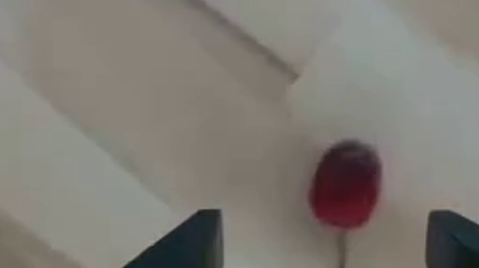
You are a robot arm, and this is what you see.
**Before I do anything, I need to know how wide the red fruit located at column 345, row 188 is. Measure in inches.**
0.7 in

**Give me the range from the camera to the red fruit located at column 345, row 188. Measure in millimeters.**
163 mm

